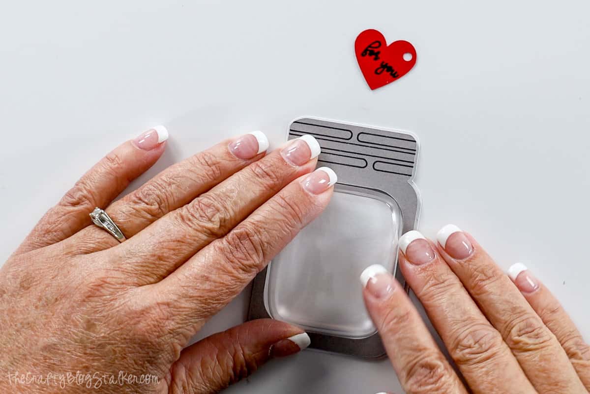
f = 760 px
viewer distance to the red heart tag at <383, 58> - 349 mm
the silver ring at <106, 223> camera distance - 331 mm
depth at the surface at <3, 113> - 364 mm
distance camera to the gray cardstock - 345 mm
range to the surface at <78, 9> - 360 mm
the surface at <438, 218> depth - 346 mm
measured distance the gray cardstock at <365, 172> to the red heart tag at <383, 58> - 53 mm
